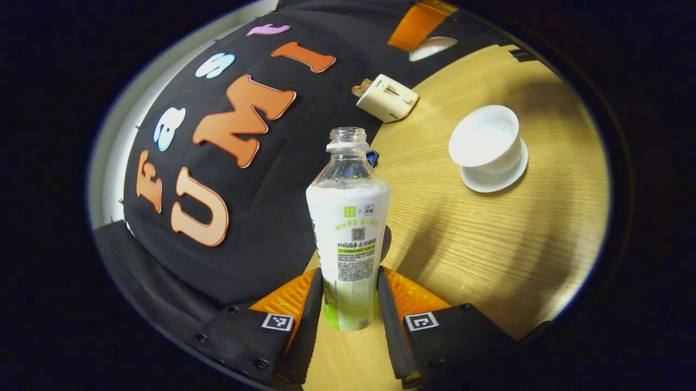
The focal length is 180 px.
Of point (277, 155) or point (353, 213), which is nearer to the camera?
point (353, 213)

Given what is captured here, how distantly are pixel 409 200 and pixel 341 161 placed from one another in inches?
6.68

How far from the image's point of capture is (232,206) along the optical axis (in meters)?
0.507

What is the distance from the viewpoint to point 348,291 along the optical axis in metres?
0.108

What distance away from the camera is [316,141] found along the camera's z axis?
0.561 m

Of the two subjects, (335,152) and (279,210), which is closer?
(335,152)

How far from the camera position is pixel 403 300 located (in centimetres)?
8.5

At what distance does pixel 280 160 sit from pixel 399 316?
56.8 cm

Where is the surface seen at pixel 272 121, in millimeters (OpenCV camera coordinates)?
(-250, -292, 494)

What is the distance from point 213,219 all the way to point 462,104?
79.0 cm

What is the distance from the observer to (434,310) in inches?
2.70

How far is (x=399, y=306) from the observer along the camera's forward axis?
0.261ft

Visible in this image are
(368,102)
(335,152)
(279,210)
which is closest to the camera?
(335,152)

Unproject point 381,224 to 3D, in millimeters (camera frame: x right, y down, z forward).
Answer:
(21, 18, 101)

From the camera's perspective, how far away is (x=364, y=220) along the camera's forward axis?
93 mm

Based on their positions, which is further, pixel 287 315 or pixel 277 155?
pixel 277 155

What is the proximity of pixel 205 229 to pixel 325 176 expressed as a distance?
0.675 m

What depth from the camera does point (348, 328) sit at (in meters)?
0.117

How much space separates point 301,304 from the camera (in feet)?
0.272

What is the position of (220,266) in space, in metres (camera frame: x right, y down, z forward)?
(-0.517, 0.315, 0.518)

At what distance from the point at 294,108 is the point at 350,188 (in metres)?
0.574

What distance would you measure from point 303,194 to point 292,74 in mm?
532

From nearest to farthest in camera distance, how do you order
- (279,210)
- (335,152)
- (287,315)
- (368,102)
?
(287,315) < (335,152) < (368,102) < (279,210)
